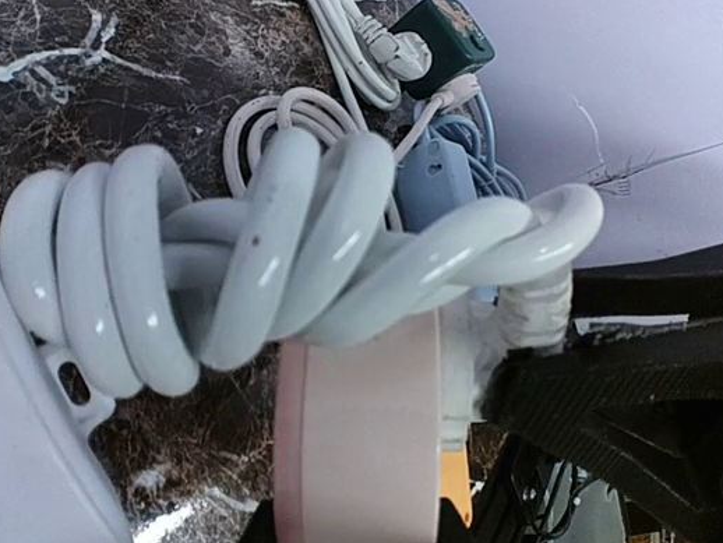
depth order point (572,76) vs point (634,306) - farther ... point (572,76)
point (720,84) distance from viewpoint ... 402 mm
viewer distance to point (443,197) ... 281 mm
